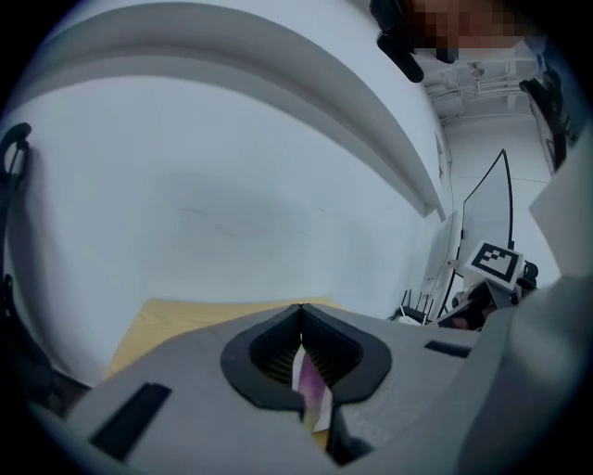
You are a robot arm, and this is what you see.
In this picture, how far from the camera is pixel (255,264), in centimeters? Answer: around 39.4 cm
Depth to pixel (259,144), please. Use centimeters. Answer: around 34.5 cm
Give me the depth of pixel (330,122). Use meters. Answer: around 0.442 m
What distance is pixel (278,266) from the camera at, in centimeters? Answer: around 43.0 cm
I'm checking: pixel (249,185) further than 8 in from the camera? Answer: yes
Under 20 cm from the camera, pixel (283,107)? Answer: no
